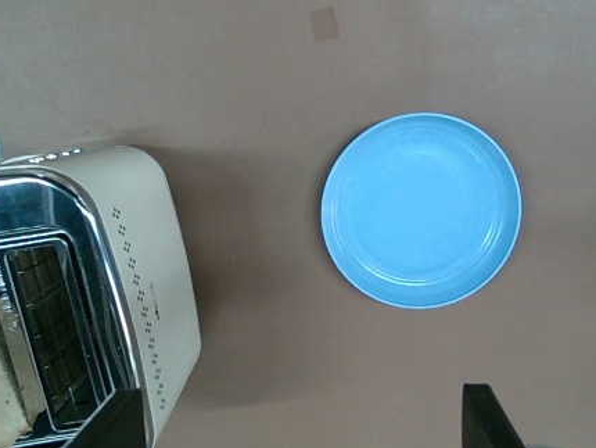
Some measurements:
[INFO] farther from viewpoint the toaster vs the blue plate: blue plate
